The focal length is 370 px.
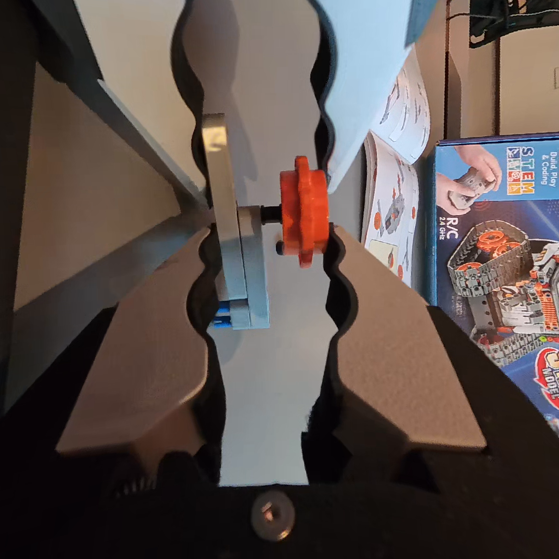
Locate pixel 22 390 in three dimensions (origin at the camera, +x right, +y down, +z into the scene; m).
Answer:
(-0.071, 0.030, 0.105)

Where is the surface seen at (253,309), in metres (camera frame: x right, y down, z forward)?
(-0.010, 0.010, 0.144)

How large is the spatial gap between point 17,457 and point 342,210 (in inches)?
8.99

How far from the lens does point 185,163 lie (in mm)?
118

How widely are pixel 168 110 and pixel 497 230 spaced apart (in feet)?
1.20

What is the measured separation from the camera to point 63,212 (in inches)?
4.33

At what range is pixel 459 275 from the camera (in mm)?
378

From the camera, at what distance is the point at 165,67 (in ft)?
0.30

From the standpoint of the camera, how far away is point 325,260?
0.13m

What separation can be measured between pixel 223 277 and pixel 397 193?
8.35 inches

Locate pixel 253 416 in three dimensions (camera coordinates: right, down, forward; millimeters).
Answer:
(-13, 66, 188)

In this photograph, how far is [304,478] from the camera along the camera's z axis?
9.00 inches

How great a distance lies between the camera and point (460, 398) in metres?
0.07

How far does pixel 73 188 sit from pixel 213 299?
56 mm

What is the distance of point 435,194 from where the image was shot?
38.0 centimetres

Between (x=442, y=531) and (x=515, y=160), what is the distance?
406 mm

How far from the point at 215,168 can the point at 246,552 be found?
0.327ft

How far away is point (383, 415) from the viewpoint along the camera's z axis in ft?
0.23
